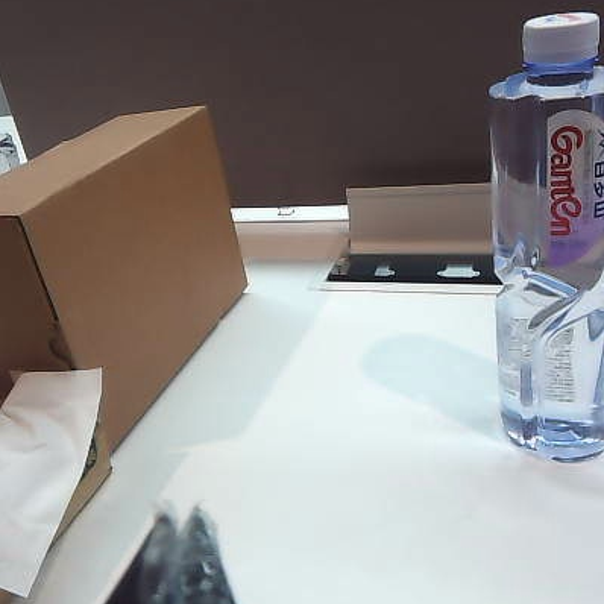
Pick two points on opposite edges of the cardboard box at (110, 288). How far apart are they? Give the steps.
Real span ~ 19.2 cm
Opposite edges: (47, 152), (160, 394)
Span in the image = sqrt((160 - 47)**2 + (394 - 152)**2) = 267 px
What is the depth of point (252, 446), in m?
0.441
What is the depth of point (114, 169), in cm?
45.0
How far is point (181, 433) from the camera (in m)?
0.468
